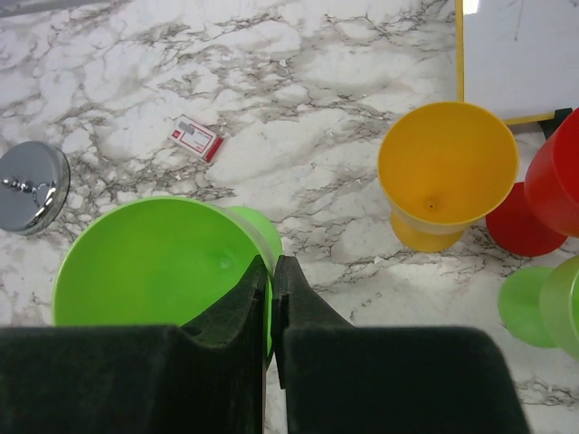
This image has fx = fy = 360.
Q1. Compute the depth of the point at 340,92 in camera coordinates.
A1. Roughly 43.3 cm

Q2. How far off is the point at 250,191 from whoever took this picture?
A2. Roughly 44.1 cm

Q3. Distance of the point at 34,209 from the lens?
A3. Roughly 51.4 cm

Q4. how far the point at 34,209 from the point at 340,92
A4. Roughly 46.4 cm

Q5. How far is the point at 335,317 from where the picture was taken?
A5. Roughly 8.3 cm

